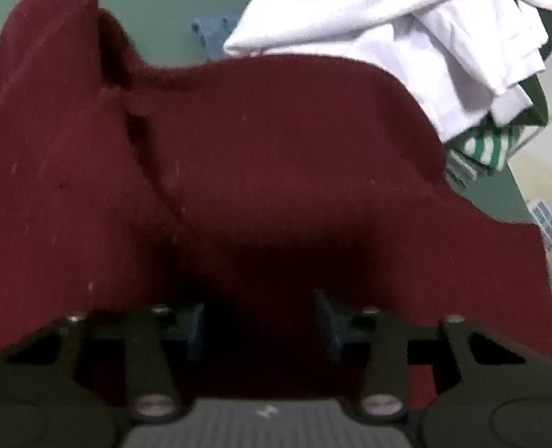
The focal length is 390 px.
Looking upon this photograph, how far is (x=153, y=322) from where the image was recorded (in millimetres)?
92

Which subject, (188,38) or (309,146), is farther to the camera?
(188,38)

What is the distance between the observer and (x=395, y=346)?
83 millimetres

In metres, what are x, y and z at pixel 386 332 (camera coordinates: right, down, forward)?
(0.027, 0.027, 0.090)

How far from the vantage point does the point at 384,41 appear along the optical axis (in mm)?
220

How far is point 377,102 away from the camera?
20.4cm

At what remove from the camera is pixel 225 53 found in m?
0.242

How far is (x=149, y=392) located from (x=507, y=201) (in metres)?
0.371

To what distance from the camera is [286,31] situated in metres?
0.225

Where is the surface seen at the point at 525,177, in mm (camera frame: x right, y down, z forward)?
(511, -87, 658)

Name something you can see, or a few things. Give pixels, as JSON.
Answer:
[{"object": "maroon sweater", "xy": [207, 176]}]

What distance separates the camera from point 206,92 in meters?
0.203

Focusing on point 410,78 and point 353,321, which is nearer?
point 353,321

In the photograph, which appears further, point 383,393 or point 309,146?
point 309,146

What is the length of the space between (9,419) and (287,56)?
21.2 centimetres

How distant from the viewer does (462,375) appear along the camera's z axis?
0.067 m

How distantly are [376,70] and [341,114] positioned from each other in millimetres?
38
